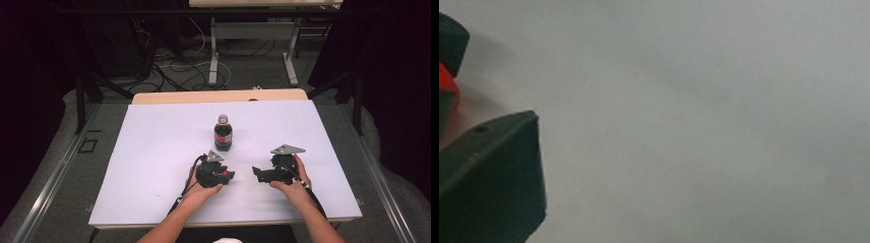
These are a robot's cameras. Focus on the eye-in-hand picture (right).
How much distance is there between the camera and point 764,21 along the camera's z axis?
18.1 centimetres

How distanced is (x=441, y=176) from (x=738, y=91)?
0.384 feet

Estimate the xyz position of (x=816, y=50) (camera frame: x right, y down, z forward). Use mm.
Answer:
(64, -28, 169)

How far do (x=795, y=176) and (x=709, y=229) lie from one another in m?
0.033

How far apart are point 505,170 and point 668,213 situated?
76mm

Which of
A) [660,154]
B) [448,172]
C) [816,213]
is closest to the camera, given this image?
[448,172]

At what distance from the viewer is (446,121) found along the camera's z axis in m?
0.162

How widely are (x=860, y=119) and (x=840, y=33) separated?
4.1cm

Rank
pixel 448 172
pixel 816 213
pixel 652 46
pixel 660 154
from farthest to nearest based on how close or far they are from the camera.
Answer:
pixel 652 46 → pixel 660 154 → pixel 816 213 → pixel 448 172

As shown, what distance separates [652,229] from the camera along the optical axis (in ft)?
0.476

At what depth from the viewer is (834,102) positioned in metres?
0.155

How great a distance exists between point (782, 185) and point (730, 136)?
26mm

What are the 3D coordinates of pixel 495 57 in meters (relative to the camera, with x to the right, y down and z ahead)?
(-0.067, -0.027, 0.198)

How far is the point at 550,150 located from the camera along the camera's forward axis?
16.8 cm

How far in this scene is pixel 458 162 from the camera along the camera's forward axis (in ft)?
0.241

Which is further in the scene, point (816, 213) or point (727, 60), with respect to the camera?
point (727, 60)

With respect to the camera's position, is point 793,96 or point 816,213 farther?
point 793,96

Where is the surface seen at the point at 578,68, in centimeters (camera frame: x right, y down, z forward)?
(-3.0, -2.2, 18.6)

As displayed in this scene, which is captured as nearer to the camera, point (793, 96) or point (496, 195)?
point (496, 195)

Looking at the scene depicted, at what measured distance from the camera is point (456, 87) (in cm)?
17.7

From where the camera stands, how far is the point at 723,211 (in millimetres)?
143

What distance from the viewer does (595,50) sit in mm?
190

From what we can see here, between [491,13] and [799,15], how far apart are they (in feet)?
0.459
